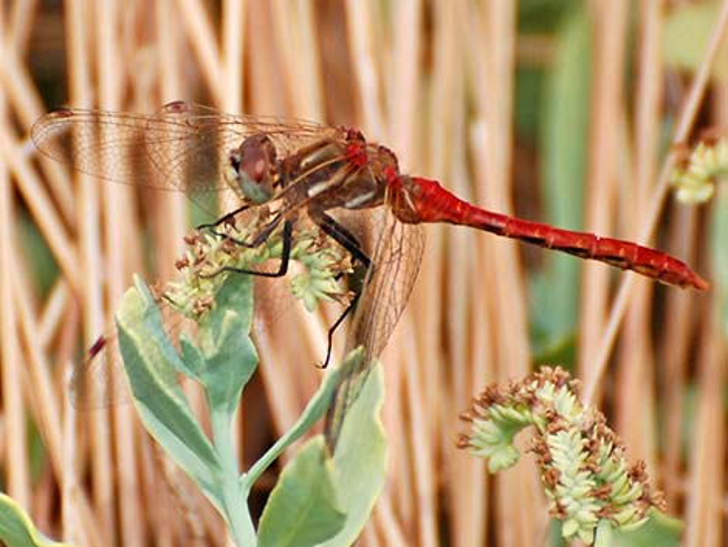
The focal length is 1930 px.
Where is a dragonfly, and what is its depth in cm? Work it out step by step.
Pixel: (315, 199)
Opposite edges: (36, 124), (705, 287)
Size in the image = sqrt((705 - 36)^2 + (287 - 124)^2) = 689 px
Physical size: about 5.7 cm
Distance from the camera = focal length * physical size / size in the image = 1930 * 5.7 / 689 = 16.0 cm
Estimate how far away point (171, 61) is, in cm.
19.5
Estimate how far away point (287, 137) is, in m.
0.161
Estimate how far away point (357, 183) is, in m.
0.159
